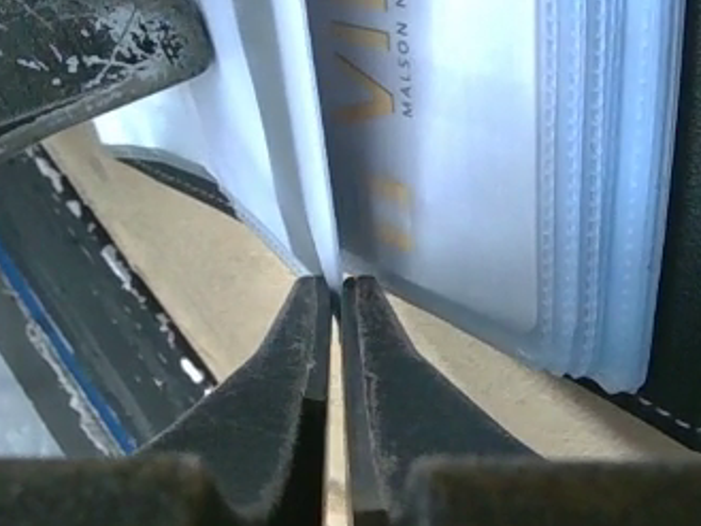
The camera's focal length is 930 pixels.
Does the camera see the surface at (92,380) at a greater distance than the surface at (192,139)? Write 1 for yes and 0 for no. 1
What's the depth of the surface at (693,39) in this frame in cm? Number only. 9.7
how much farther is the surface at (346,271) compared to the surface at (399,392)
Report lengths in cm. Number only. 5.7
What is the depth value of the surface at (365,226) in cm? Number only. 14.4
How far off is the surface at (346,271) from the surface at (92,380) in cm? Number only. 15.9
